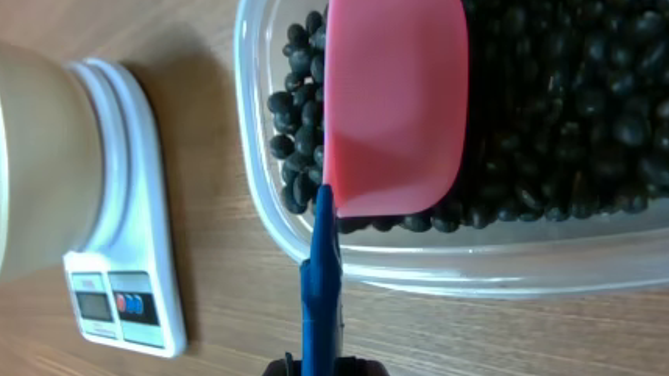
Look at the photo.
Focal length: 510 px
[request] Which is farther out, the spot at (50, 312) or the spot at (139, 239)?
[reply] The spot at (50, 312)
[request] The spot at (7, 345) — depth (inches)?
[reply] Roughly 25.5 inches
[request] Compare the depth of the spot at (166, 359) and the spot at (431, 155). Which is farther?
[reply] The spot at (166, 359)
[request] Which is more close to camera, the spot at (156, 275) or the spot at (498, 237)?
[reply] The spot at (498, 237)
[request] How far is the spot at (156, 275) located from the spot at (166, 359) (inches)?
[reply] Roughly 3.2 inches
